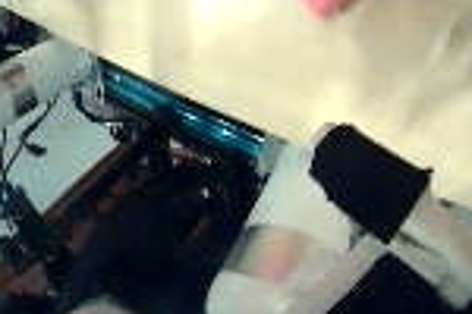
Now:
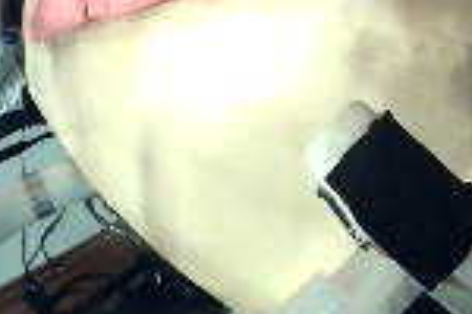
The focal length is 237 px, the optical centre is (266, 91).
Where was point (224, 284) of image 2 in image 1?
[282, 83]
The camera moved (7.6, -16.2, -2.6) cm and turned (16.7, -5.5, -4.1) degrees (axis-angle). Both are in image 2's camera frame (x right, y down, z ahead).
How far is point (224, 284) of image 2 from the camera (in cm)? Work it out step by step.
Same point in image 1: (282, 83)
Lens distortion: too large to triangulate
Estimated depth ≈ 21.4 cm
